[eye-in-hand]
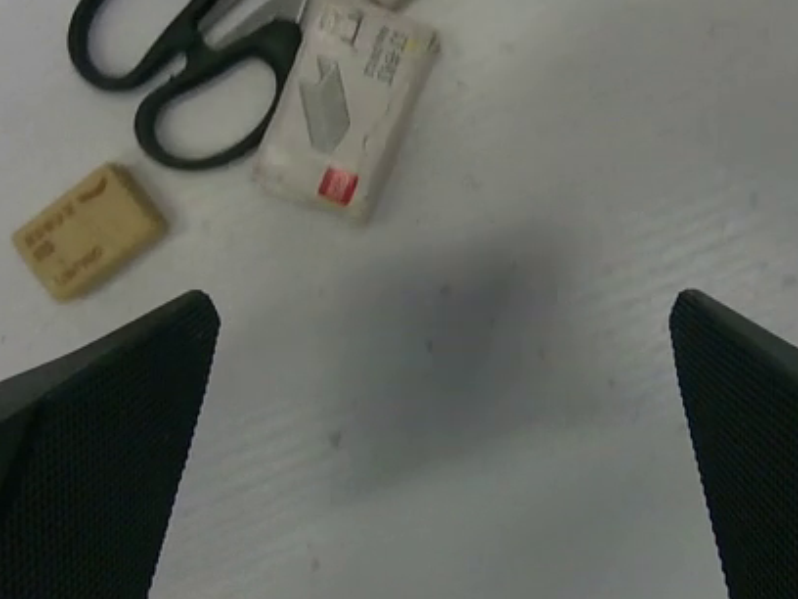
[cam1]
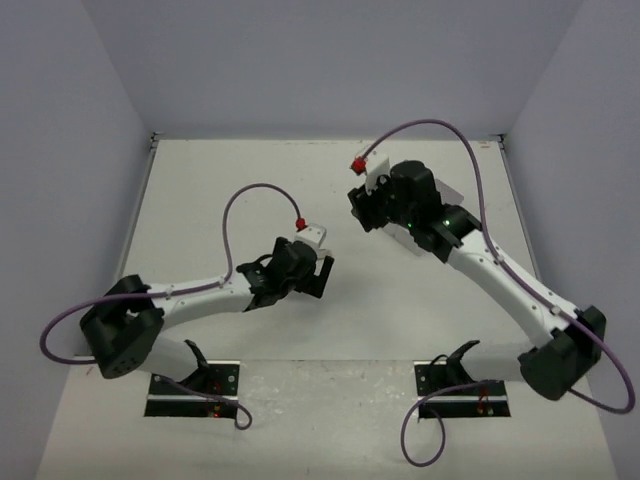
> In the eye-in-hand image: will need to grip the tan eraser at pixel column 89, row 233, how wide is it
24 millimeters
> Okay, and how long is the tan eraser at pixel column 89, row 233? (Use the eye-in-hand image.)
34 millimeters
